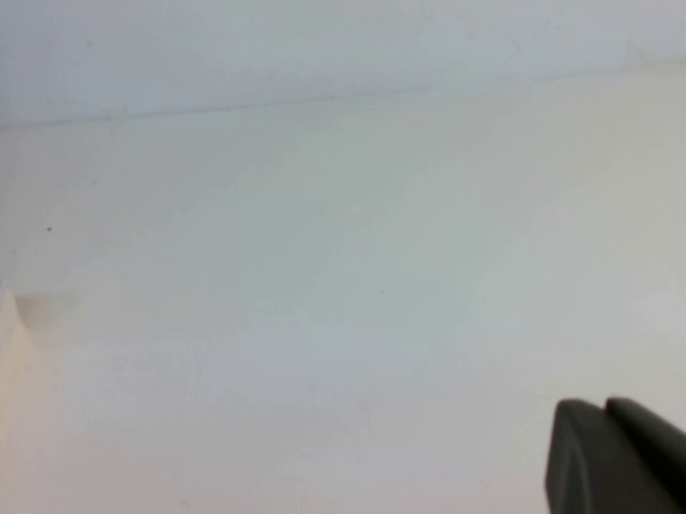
[INFO] larger camera distance the surface at (26, 465) or the surface at (136, 266): The surface at (136, 266).
[INFO] farther from viewpoint the surface at (409, 177) vs the surface at (268, 349): The surface at (409, 177).
[INFO] the surface at (158, 388) depth from viewpoint: 319 mm.
[INFO] estimated 3D distance, the surface at (26, 465) to the surface at (268, 349): 121 mm.
